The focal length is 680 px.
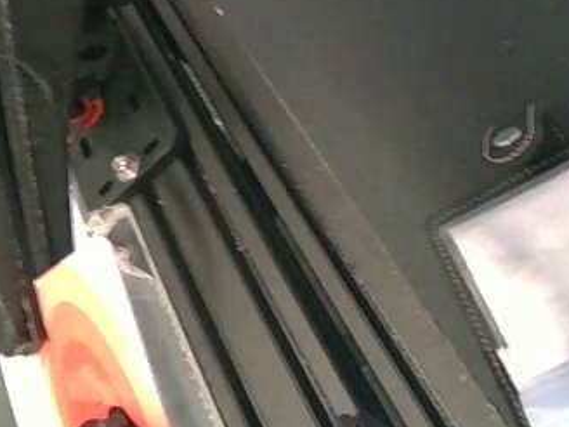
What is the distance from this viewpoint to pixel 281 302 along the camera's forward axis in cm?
29.9

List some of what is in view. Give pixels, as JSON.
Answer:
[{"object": "clear plastic strip", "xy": [183, 393]}]

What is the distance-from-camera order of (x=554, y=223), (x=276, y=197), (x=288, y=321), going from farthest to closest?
(x=276, y=197)
(x=288, y=321)
(x=554, y=223)

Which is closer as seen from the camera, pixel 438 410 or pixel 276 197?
pixel 438 410

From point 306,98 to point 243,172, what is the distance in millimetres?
47

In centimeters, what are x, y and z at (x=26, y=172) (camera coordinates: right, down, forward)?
(-4.4, -0.7, 11.2)

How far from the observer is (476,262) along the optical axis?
0.831 feet

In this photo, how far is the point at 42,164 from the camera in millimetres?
113

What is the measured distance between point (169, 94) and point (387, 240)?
0.503ft

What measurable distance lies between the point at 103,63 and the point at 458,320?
0.790 ft

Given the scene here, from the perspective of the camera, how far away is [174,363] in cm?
31.5

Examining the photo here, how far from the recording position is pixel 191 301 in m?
0.320

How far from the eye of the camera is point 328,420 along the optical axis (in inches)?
10.78

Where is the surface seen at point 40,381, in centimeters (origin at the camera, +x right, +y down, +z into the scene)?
(-4.4, 3.0, 11.9)

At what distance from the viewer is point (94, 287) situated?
89 mm

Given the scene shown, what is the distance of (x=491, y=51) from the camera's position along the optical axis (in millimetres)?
288

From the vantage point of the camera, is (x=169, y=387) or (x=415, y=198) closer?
(x=415, y=198)

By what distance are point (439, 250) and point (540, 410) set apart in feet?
0.224
